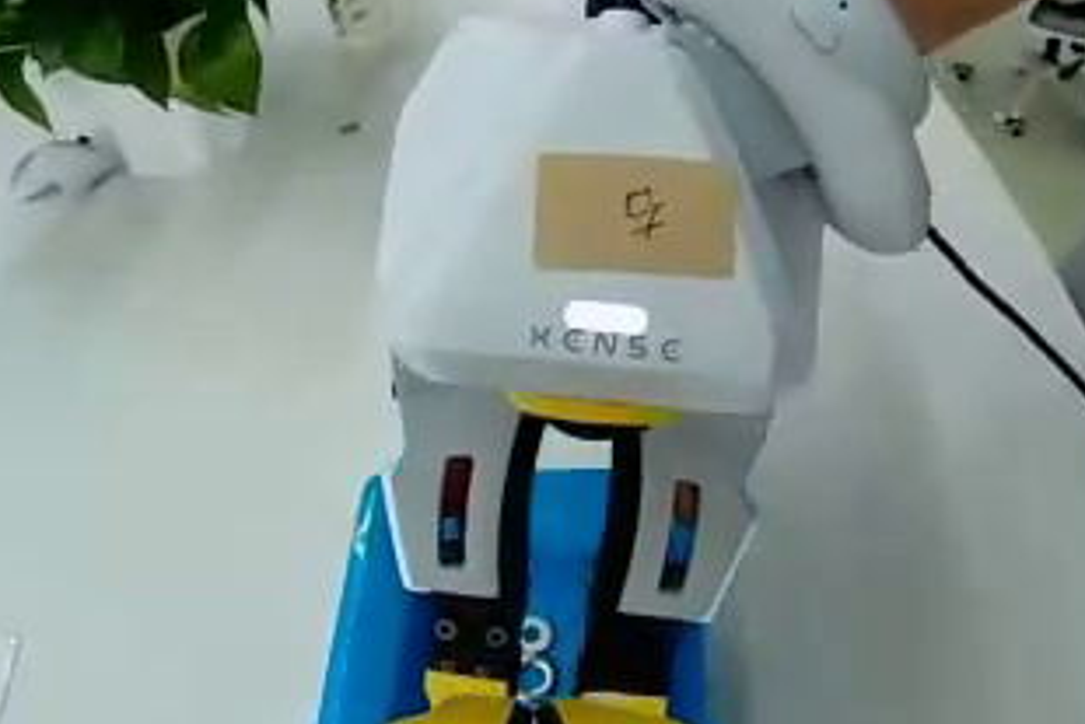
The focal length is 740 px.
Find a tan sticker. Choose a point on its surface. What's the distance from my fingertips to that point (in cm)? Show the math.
Where the fingertips would meet: at (549, 716), depth ≈ 11.6 cm
Tan sticker: at (642, 215), depth ≈ 9.1 cm
Ahead = object depth − fingertip depth = 9.1 − 11.6 = -2.5 cm
Right of the fingertips ≈ 1.1 cm
Down from the fingertips ≈ -7.8 cm
Distance = √(ahead² + right² + down²) = √((-2.5)² + 1.1² + (-7.8)²) = 8.3 cm
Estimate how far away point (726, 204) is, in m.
0.091
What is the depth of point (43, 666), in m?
0.276
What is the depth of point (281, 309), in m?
0.417
